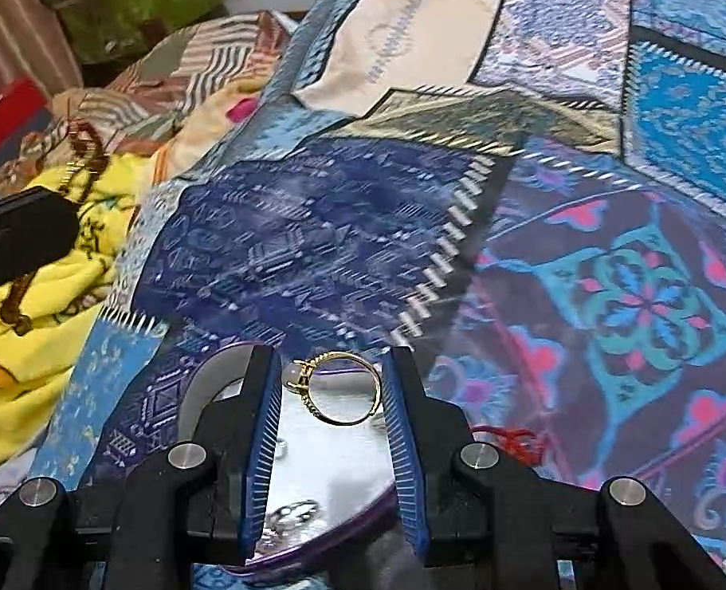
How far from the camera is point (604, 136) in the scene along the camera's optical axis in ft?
1.11

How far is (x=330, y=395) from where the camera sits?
20.9 centimetres

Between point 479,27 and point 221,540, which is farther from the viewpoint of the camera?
point 479,27

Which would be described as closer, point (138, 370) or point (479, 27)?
point (138, 370)

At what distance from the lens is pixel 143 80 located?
0.94 meters

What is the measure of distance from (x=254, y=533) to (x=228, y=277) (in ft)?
0.70

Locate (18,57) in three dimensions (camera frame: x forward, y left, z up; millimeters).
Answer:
(1264, 1204, 807)

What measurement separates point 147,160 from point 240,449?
494 mm

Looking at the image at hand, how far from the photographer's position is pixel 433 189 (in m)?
0.28

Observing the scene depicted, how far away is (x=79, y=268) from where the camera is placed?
1.400ft

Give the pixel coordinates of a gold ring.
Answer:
(343, 388)

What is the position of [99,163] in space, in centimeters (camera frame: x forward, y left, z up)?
(47.0, 28.8, 14.0)

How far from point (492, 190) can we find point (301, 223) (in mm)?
113

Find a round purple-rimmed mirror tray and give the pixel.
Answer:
(331, 480)

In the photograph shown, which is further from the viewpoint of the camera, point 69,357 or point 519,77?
point 519,77

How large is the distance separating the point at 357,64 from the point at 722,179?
39.4 cm

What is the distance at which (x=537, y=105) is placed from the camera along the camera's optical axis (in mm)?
389

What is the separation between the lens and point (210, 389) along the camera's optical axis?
0.20m

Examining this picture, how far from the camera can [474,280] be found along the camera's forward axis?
24.8 cm
